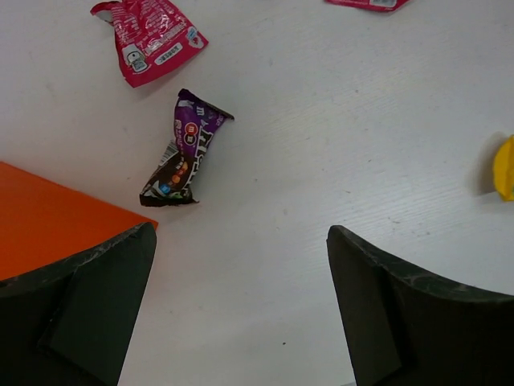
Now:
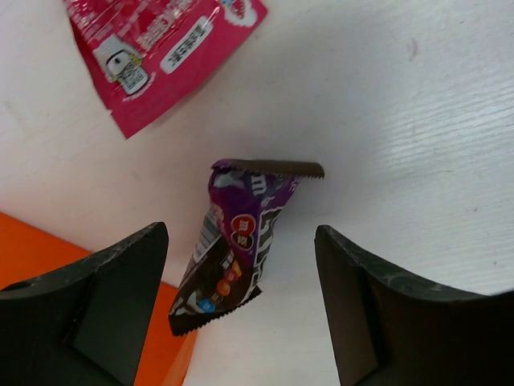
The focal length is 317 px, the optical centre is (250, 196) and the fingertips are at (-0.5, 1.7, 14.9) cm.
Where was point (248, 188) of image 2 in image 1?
[194, 111]
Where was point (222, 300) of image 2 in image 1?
[174, 185]
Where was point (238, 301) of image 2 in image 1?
[183, 185]
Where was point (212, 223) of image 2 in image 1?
[172, 148]
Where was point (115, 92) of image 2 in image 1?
[129, 70]
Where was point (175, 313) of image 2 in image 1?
[144, 194]
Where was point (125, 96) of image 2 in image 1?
[134, 72]
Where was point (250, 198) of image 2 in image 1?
[195, 116]
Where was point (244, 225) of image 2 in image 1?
[191, 129]
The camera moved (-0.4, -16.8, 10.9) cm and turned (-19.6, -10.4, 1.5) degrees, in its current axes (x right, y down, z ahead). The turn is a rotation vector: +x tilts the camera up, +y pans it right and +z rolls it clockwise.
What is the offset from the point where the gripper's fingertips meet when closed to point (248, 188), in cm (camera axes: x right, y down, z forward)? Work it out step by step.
In image 1: (194, 111)
Lens distortion: small
Corrected for the turn = (194, 111) rotated by (19.6, 10.4, -1.5) degrees = (244, -19)
Disparity in y = -19 − 188 = -207 px
Pixels from centre = -19 − 196 = -215 px
Depth = (focal length × move down − pixels from centre × move ahead) ÷ disparity = (317 × (-16.8) − (-215) × 10.9) ÷ (-207) = (-5325.6 − (-2343.5)) ÷ (-207) = -2982.1 ÷ (-207) = 14.4 cm
Right of the camera = (x − centre x) × depth ÷ focal length = (248 − 250) × 14.4 ÷ 317 = -0.1 cm
Down from the camera = (y − centre y) × depth ÷ focal length = (188 − 196) × 14.4 ÷ 317 = -0.4 cm
Offset = (right, down, depth) − fingertips = (-0.1, -0.4, 14.4) − (-0.5, 1.7, 14.9) = (0.4, -2.1, -0.5) cm
Would the fingertips close on that exact spot? maybe
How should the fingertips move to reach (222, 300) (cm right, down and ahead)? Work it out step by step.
In image 1: (174, 185)
Lens distortion: small
Corrected for the turn = (174, 185) rotated by (19.6, 10.4, -1.5) degrees = (228, 74)
Disparity in y = 74 − 300 = -226 px
Pixels from centre = 74 − 196 = -122 px
Depth = (focal length × move down − pixels from centre × move ahead) ÷ disparity = (317 × (-16.8) − (-122) × 10.9) ÷ (-226) = (-5325.6 − (-1329.8)) ÷ (-226) = -3995.8 ÷ (-226) = 17.7 cm
Right of the camera = (x − centre x) × depth ÷ focal length = (222 − 250) × 17.7 ÷ 317 = -1.6 cm
Down from the camera = (y − centre y) × depth ÷ focal length = (300 − 196) × 17.7 ÷ 317 = 5.8 cm
Offset = (right, down, depth) − fingertips = (-1.6, 5.8, 17.7) − (-0.5, 1.7, 14.9) = (-1.1, 4.1, 2.8) cm
Would the fingertips close on that exact spot? no
